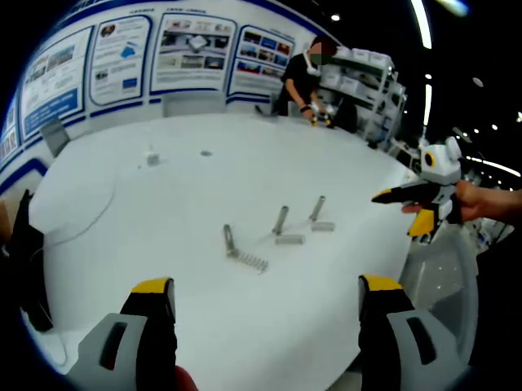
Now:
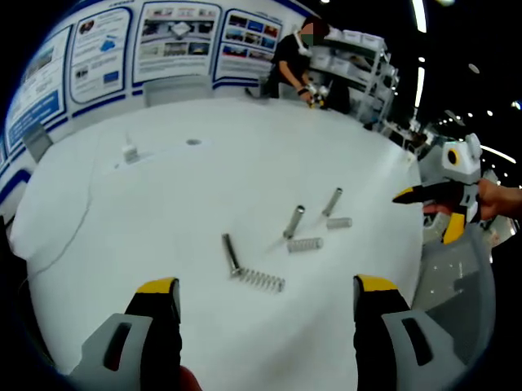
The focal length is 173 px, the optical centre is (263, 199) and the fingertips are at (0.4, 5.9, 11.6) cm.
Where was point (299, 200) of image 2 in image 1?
[287, 203]
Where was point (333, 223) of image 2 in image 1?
[317, 226]
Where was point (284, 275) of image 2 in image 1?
[269, 259]
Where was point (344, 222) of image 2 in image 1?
[328, 226]
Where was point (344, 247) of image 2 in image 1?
[325, 245]
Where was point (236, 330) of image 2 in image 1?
[226, 296]
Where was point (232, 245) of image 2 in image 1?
[231, 233]
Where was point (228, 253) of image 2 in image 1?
[227, 239]
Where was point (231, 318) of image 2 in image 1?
[222, 286]
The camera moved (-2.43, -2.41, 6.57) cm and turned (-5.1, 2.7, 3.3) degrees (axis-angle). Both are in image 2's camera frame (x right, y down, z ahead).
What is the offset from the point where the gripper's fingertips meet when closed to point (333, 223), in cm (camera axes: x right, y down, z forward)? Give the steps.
Match in image 1: (317, 226)
Lens distortion: too large to triangulate
Depth by eye ≈ 27.3 cm
Right of the camera ≈ 11.7 cm
Down from the camera ≈ 4.1 cm
Offset = (right, down, depth) - fingertips = (11.7, 4.1, 27.3) - (0.4, 5.9, 11.6) = (11.3, -1.8, 15.7) cm
Between the fingers? no
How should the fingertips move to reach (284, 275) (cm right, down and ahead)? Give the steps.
Match in image 1: (269, 259)
Lens distortion: too large to triangulate
Depth by eye ≈ 20.0 cm
Right of the camera ≈ 2.6 cm
Down from the camera ≈ 9.5 cm
Offset = (right, down, depth) - fingertips = (2.6, 9.5, 20.0) - (0.4, 5.9, 11.6) = (2.2, 3.6, 8.4) cm
Between the fingers? no
